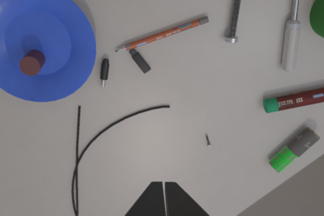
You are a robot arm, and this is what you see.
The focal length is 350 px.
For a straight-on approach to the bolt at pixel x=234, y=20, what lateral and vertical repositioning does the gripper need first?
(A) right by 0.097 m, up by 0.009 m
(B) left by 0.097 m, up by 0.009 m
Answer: (A) right by 0.097 m, up by 0.009 m
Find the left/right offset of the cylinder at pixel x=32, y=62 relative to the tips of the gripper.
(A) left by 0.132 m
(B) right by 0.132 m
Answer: (A) left by 0.132 m
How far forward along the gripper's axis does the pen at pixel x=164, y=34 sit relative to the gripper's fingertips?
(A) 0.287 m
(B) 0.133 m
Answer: (A) 0.287 m
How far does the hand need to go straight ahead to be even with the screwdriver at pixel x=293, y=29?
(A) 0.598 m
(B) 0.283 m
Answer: (B) 0.283 m
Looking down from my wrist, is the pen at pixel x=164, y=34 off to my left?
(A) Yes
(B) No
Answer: (B) No
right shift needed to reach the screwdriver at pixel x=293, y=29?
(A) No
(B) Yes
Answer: (B) Yes
